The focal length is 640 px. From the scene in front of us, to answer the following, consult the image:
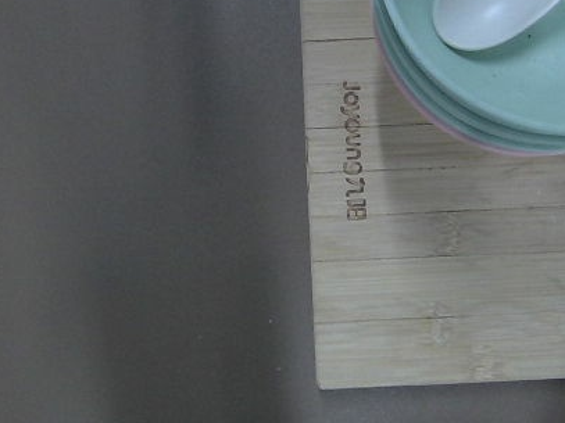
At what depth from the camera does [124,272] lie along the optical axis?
347mm

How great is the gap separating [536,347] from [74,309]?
0.24m

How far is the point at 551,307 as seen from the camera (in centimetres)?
31.5

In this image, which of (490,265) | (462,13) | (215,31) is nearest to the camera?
(462,13)

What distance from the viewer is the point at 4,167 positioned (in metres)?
0.35

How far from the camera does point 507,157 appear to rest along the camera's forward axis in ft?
1.03

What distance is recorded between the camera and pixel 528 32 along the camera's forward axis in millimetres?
260

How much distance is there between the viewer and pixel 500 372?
12.54 inches

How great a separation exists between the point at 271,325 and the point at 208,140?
10.2 centimetres

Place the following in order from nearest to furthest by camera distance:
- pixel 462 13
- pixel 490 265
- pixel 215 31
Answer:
pixel 462 13, pixel 490 265, pixel 215 31

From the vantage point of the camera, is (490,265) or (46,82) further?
(46,82)

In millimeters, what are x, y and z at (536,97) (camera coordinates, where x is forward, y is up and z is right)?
(246, 45, 101)

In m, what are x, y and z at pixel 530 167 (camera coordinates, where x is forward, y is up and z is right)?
(0.314, 0.022, 0.126)

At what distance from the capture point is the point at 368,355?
0.33 meters

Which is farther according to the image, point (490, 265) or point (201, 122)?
point (201, 122)

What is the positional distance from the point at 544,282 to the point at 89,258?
0.769ft

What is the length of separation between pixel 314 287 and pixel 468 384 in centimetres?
9.4

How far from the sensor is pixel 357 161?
1.053ft

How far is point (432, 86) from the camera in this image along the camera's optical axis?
226 millimetres

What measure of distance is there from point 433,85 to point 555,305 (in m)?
0.15

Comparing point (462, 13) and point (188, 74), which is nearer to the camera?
point (462, 13)

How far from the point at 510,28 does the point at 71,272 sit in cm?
24.9

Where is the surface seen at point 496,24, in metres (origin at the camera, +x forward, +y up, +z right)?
(0.251, 0.076, 0.087)
